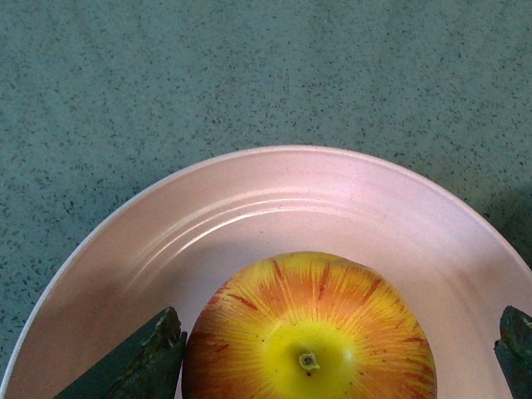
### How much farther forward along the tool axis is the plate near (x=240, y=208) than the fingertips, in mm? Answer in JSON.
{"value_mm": 81}

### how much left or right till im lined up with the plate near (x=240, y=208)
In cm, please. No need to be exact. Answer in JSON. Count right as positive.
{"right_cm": -4}

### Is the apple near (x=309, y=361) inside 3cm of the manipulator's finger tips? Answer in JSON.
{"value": true}

